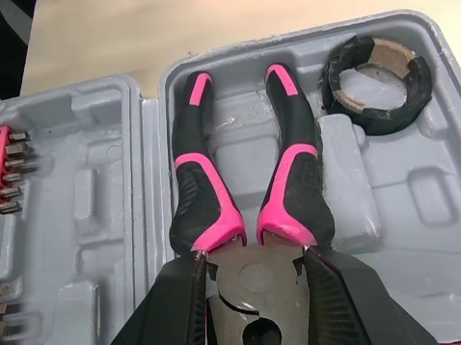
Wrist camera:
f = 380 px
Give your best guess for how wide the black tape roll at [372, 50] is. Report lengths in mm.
The black tape roll at [372, 50] is roughly 44 millimeters across.
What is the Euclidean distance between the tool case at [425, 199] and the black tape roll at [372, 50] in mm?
The straight-line distance between the tool case at [425, 199] and the black tape roll at [372, 50] is 70 millimeters.
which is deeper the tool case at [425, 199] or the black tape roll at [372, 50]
Of the tool case at [425, 199] and the black tape roll at [372, 50], the one farther from the camera is the black tape roll.
